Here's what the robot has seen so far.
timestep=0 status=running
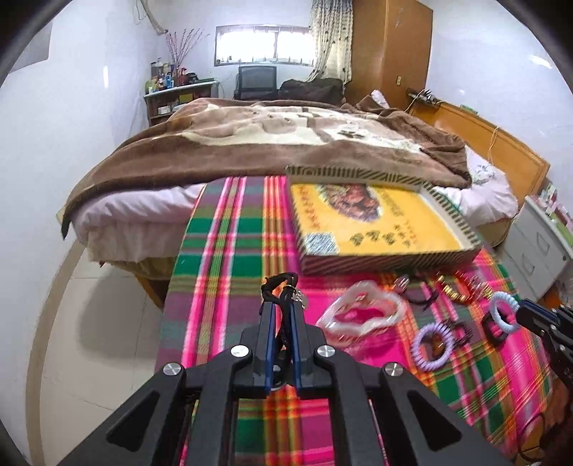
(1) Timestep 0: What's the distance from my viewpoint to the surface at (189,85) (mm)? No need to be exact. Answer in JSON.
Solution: {"answer_mm": 1530}
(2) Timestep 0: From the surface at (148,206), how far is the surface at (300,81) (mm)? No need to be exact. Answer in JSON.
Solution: {"answer_mm": 2250}
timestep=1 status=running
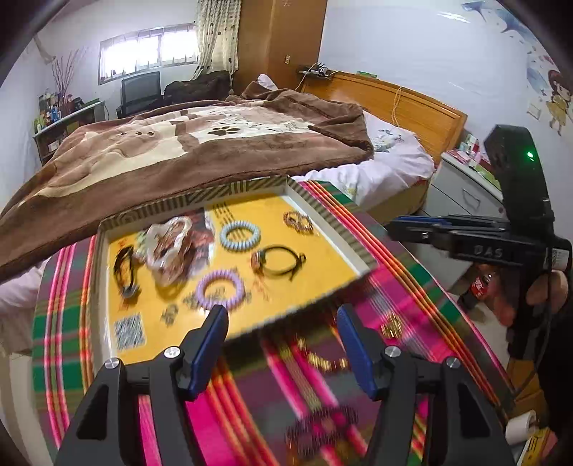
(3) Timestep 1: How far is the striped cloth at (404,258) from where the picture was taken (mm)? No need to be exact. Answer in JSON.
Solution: {"answer_mm": 313}
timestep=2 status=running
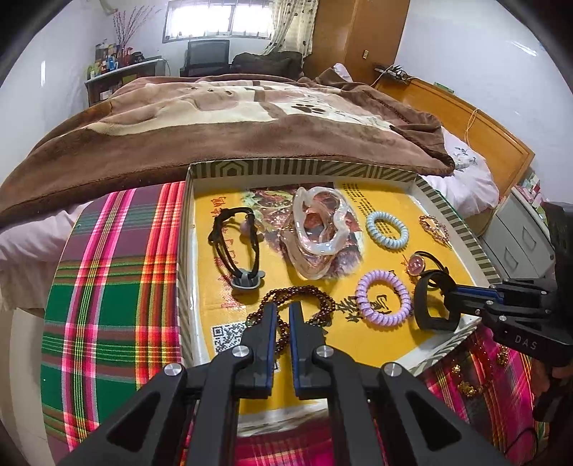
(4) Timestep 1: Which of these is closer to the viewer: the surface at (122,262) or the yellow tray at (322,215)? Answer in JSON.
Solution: {"answer": "surface at (122,262)"}
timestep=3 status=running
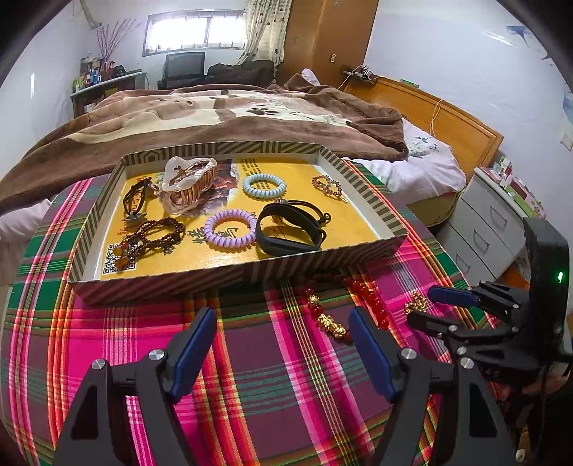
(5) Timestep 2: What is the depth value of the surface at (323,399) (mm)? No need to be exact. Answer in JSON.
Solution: {"answer_mm": 116}
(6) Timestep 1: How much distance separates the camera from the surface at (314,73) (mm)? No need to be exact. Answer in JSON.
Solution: {"answer_mm": 1416}
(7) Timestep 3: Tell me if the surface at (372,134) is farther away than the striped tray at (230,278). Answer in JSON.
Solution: {"answer": true}
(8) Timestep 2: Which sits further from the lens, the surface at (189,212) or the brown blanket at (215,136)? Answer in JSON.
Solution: {"answer": "brown blanket at (215,136)"}
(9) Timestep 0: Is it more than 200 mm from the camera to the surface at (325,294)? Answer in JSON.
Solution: {"answer": true}
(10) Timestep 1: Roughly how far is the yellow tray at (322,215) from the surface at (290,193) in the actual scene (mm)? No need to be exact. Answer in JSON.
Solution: {"answer_mm": 90}
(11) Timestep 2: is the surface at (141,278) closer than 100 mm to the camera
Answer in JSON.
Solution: {"answer": false}
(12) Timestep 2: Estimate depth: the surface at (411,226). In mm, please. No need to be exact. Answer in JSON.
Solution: {"answer_mm": 247}
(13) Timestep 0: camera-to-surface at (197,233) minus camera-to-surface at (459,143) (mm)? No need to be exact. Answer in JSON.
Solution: {"answer_mm": -591}
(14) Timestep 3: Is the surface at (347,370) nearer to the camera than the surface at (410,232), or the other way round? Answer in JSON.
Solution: {"answer": "surface at (347,370)"}
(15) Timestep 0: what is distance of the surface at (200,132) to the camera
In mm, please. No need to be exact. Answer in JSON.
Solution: {"answer_mm": 609}
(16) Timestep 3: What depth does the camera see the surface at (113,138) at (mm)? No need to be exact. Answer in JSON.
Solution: {"answer_mm": 428}
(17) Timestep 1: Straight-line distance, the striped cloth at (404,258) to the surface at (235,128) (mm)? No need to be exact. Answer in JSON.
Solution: {"answer_mm": 850}
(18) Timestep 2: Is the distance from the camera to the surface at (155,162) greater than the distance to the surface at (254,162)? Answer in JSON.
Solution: {"answer": true}
